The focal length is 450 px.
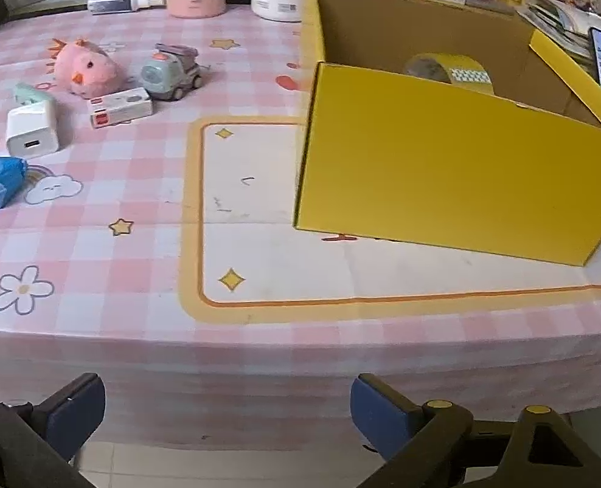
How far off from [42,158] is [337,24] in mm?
300

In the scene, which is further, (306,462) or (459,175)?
(306,462)

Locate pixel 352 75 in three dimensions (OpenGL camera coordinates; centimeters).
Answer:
(2.9, 8.8, -22.6)

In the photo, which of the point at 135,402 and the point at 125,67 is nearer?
the point at 135,402

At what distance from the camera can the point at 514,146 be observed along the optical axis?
25.1 centimetres

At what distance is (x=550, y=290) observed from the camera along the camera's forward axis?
30.8cm

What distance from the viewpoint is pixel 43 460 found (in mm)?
60

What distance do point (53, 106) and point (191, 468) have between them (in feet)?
2.692

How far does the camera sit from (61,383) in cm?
25.1

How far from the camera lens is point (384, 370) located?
0.890 feet

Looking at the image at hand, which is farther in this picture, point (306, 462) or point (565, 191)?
point (306, 462)

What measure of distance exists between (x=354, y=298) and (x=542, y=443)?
0.654ft

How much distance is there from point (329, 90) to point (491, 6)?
73.7cm

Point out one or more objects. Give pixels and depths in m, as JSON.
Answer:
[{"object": "toy truck", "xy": [172, 74], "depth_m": 0.397}, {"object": "yellow cardboard box", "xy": [454, 171], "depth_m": 0.269}, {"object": "pink plush chick", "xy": [86, 69], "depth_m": 0.379}, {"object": "table", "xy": [180, 354], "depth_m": 0.244}, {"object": "white charger", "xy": [33, 129], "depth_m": 0.321}]

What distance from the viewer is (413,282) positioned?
29.3 centimetres

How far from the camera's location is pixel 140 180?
32.8 cm

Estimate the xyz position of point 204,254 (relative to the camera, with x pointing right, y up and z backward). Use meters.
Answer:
(-0.061, -0.006, -0.285)

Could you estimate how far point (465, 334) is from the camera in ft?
0.888
